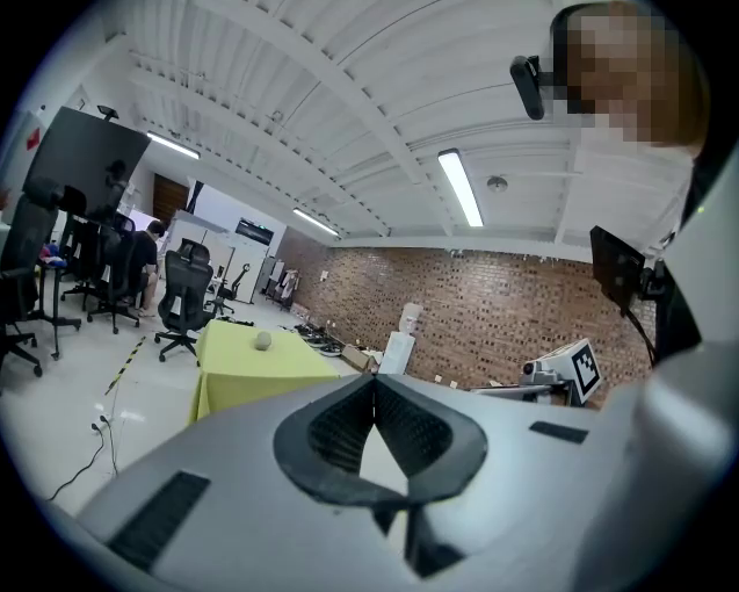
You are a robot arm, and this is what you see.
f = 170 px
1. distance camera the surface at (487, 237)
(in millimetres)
2423 mm
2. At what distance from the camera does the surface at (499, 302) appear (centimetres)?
212.9 cm
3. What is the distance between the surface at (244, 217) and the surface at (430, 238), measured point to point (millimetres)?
7299 mm
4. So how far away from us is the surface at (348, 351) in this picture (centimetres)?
306.9 cm
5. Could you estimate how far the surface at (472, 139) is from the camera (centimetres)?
120.8 cm
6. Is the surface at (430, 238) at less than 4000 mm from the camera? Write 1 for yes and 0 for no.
1
